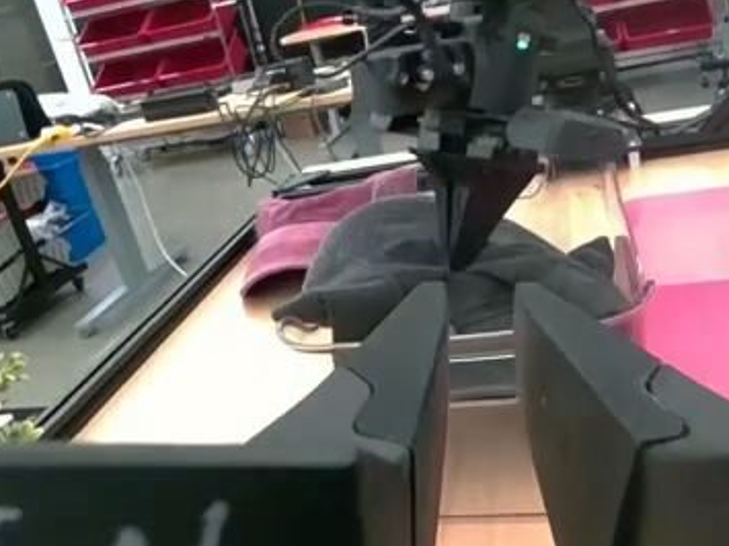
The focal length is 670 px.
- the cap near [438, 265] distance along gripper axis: 28 centimeters
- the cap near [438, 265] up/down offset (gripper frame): 12 centimeters down
